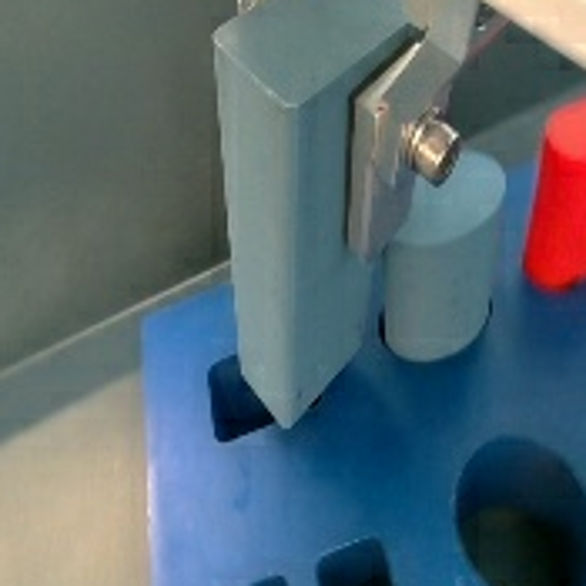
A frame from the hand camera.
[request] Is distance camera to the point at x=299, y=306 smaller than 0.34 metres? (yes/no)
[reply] Yes
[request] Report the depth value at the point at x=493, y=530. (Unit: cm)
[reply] 20.8 centimetres
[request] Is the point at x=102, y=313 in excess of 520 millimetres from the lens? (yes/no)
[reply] No
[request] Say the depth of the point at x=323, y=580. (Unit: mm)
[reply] 175 millimetres
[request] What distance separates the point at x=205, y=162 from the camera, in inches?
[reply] 11.2 inches
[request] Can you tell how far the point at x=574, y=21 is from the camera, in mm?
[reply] 66 millimetres
